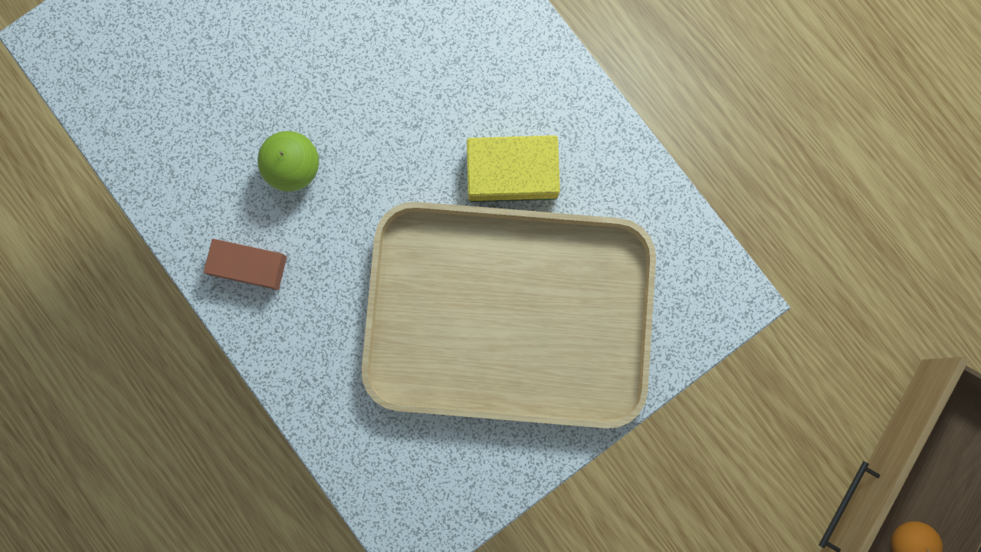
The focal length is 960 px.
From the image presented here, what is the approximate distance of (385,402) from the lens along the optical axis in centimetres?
101.4

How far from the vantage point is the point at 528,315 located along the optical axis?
104.9 centimetres

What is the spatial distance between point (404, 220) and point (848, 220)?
106.9 centimetres

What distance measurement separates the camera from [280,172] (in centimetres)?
101.4

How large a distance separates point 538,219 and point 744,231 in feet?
2.833

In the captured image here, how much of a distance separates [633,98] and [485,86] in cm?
81.0

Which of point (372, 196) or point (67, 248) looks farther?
point (67, 248)

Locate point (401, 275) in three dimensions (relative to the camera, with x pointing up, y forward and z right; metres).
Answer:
(0.000, 1.054, -0.097)

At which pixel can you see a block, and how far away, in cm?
[245, 264], 103.2 cm

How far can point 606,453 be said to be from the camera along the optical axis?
1.756 meters

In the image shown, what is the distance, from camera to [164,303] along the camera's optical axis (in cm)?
178.9

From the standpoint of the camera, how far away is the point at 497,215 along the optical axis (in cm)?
104.3

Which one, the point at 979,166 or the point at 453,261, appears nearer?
the point at 453,261

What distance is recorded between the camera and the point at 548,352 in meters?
1.044

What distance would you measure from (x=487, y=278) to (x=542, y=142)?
0.524 feet

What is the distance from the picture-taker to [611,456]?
1.755 m

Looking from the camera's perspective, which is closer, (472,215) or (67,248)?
(472,215)

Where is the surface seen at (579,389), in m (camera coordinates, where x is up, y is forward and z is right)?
(-0.123, 1.039, 0.096)
